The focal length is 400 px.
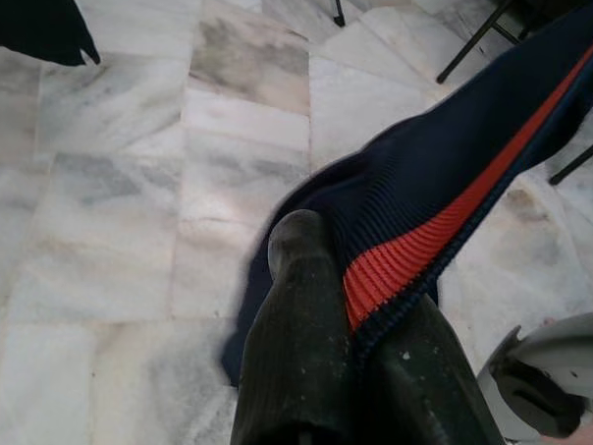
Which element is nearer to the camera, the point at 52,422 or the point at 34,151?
the point at 52,422

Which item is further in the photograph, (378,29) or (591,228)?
(378,29)

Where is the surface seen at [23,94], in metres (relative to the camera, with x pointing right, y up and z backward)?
(-0.625, 0.292, -0.912)

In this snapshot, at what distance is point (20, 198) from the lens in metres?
0.803

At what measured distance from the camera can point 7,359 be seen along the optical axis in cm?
67.2

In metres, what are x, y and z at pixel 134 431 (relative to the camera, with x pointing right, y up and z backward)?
(-0.264, -0.341, -0.654)

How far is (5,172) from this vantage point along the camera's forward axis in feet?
2.704

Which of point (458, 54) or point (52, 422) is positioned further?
point (458, 54)

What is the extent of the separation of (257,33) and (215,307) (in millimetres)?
786

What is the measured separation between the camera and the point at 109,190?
83.7cm

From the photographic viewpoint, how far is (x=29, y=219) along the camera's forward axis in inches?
30.92

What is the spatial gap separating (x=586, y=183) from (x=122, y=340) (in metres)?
1.187

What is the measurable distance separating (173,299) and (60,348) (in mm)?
198

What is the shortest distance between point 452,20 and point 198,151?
3.227 feet

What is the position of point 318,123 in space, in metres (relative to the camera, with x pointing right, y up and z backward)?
(0.057, 0.251, -1.001)

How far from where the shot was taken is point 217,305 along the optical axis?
0.759 metres

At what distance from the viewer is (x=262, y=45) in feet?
3.607

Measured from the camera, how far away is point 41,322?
2.308 ft

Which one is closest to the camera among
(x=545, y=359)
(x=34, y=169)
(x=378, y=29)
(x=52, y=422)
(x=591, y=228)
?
(x=545, y=359)

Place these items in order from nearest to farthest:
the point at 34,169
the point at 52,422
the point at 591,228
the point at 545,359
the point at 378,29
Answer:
1. the point at 545,359
2. the point at 52,422
3. the point at 34,169
4. the point at 591,228
5. the point at 378,29

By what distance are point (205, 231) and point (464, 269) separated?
0.570m

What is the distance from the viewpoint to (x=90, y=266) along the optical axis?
2.491 feet

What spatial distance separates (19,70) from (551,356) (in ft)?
3.824
